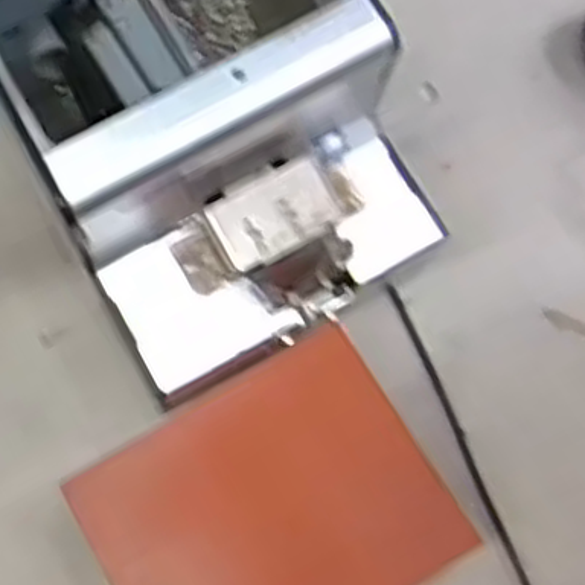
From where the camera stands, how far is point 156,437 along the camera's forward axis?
421 millimetres

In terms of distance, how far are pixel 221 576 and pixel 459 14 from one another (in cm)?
28.2

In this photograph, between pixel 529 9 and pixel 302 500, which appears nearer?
pixel 302 500

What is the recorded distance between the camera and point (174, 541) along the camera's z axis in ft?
1.361

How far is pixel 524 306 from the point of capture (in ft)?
1.581

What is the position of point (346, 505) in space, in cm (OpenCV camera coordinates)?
(2.0, 8.2, 42.3)

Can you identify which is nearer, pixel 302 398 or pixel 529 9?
pixel 302 398

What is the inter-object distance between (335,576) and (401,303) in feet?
0.413

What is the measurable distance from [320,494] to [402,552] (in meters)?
0.037

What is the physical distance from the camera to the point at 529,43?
51.9cm

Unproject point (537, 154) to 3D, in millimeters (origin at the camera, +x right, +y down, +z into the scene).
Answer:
(112, -65, 501)

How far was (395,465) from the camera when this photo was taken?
0.425 metres

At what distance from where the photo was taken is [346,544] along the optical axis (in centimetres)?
42.1

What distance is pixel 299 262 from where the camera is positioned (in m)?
0.388

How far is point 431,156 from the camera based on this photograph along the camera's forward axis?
49.5cm

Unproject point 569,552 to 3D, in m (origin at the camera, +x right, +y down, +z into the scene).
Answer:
(0.111, 0.105, 0.454)

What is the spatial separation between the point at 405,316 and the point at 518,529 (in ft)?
0.326

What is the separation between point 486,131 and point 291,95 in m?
0.172

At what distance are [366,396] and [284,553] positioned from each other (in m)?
0.069

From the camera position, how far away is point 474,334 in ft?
1.565
